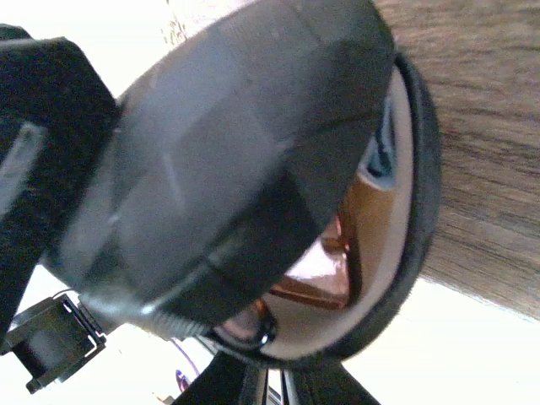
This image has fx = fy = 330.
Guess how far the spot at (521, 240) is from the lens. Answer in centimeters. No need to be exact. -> 6 centimeters or so.
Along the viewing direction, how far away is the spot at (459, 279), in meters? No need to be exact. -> 0.08 meters or so.
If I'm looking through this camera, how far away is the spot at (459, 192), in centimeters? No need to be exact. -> 7 centimeters, roughly.
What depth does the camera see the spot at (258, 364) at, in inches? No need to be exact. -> I'd say 2 inches.
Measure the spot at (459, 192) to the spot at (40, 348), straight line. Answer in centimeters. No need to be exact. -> 41 centimeters or so.
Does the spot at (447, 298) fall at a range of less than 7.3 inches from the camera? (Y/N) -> Y
